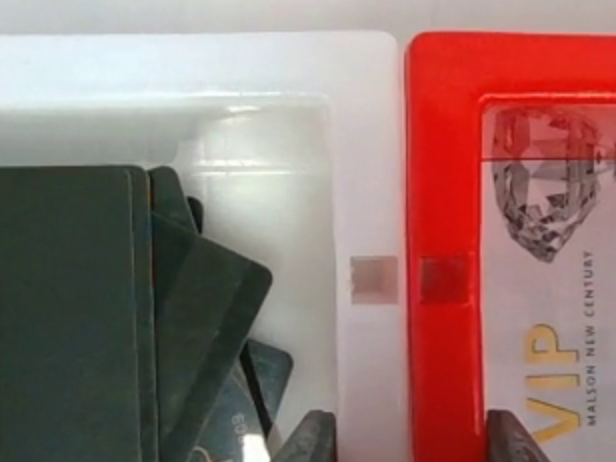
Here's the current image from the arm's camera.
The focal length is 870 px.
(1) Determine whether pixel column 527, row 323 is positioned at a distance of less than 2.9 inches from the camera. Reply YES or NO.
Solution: NO.
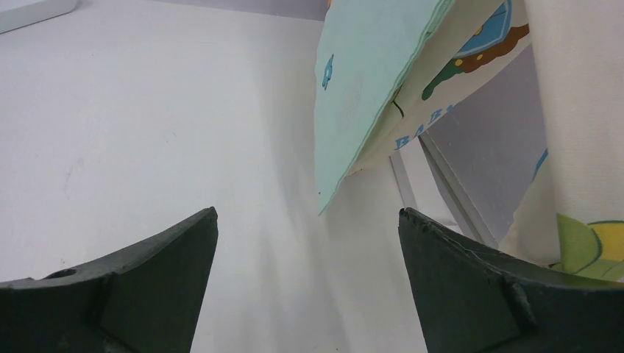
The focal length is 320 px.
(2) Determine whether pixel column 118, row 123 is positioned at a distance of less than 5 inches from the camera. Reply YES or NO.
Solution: NO.
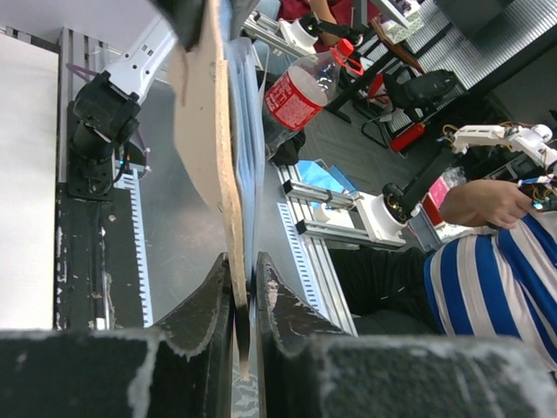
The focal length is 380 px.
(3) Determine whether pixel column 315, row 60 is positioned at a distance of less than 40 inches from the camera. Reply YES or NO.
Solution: YES.
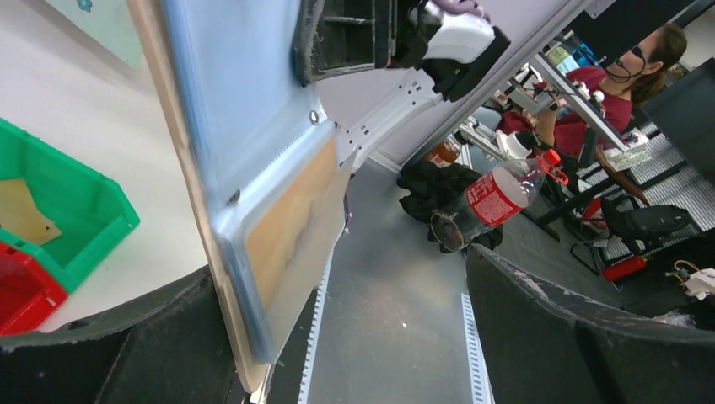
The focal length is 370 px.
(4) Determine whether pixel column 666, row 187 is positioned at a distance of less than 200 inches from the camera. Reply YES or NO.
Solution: YES.
